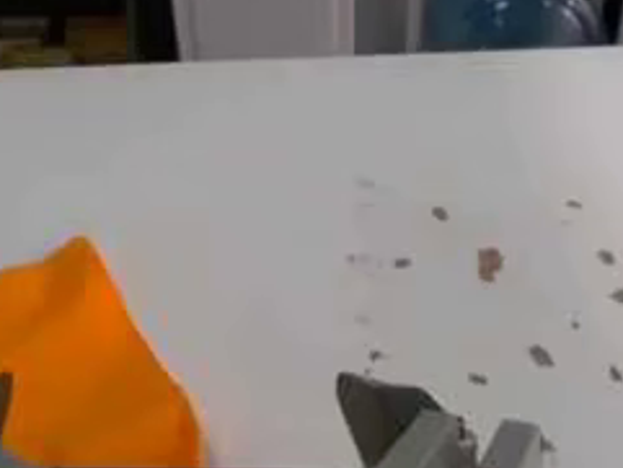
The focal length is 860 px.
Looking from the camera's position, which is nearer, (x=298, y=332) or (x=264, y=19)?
(x=298, y=332)

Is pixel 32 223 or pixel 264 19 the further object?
pixel 264 19

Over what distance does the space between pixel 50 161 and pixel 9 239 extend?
5.5 centimetres

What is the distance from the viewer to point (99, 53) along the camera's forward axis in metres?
1.681

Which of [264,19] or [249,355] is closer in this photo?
[249,355]

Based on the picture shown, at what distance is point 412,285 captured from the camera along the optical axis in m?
0.312

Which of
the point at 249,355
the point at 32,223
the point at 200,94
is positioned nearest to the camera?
the point at 249,355

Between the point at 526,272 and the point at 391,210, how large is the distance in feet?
0.181

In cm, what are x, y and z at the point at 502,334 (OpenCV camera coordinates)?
(5.9, 3.2, 29.4)

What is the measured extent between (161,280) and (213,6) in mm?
1134

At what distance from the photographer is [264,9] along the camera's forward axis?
1386 mm

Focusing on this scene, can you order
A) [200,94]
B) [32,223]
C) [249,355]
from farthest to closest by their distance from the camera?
[200,94] → [32,223] → [249,355]

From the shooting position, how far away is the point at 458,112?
1.293ft

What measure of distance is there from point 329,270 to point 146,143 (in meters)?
0.118

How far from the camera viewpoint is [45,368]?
28.0 centimetres

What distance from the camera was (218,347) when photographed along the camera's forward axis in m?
0.290

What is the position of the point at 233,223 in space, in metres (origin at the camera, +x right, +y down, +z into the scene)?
(-0.032, -0.004, 0.339)

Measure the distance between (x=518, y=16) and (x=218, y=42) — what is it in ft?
1.591

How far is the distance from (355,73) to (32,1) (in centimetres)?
148.2

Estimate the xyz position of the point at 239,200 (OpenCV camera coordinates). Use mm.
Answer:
(-31, -14, 351)

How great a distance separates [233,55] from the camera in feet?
4.719

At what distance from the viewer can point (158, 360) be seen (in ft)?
0.936

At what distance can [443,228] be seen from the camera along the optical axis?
33.5 centimetres
